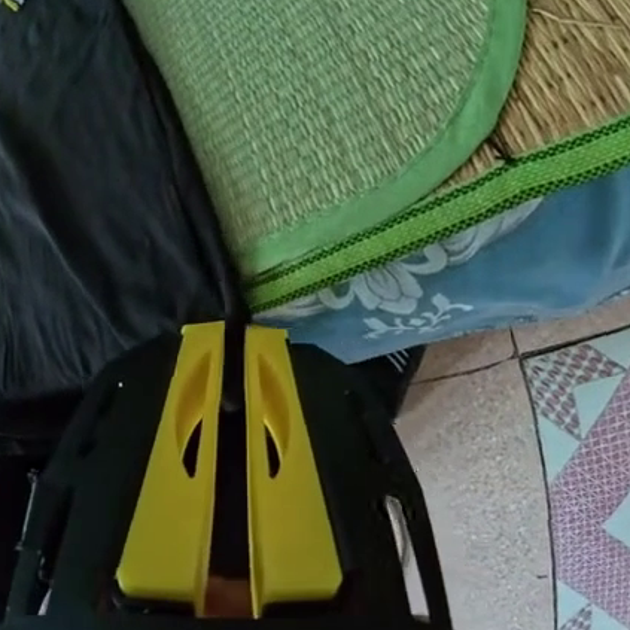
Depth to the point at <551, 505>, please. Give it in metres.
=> Approximately 0.687 m.
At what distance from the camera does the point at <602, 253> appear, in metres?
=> Approximately 0.174 m.
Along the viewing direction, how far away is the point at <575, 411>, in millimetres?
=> Approximately 668 mm.
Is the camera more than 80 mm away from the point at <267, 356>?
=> Yes.
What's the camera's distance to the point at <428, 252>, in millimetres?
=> Approximately 183 mm.
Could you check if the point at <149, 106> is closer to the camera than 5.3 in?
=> No.
